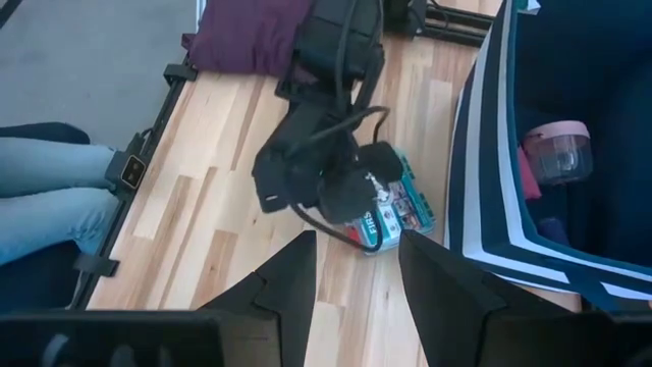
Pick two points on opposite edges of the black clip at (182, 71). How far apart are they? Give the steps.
Physical size ≈ 5.8 cm
Endpoints: (164, 76), (195, 69)
Size in pixels = √((195 - 164)² + (76 - 69)²) = 32 px
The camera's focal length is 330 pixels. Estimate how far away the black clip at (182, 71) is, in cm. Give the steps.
Distance from the camera = focal length · physical size / size in pixels = 330 · 5.8 / 32 = 59.8 cm
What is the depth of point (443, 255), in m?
0.083
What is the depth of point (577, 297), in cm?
50.4
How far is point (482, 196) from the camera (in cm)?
39.2
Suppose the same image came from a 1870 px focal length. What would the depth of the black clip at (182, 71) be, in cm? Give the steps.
Distance from the camera = focal length · physical size / size in pixels = 1870 · 5.8 / 32 = 338.9 cm
